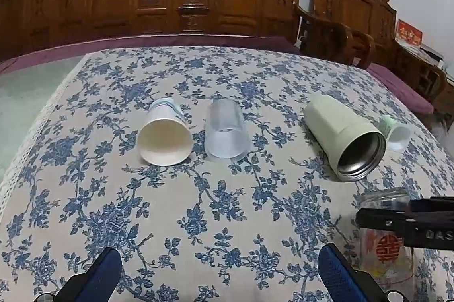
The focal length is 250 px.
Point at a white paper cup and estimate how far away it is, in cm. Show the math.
Location: (165, 137)
Edge pixels: (136, 147), (185, 123)
Size in the image = sqrt((185 - 136)**2 + (147 - 123)**2) = 55 px
Real size ~ 6.7 cm
Depth = focal length * real size / size in the image = 250 * 6.7 / 55 = 30.5 cm
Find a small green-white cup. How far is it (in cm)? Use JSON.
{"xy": [396, 132], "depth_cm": 38.7}
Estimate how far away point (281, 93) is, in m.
0.493
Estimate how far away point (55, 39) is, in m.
0.999
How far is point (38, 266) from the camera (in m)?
0.198
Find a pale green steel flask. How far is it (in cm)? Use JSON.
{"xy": [343, 140], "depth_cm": 28.8}
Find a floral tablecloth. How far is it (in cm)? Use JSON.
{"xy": [180, 210], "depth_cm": 27.2}
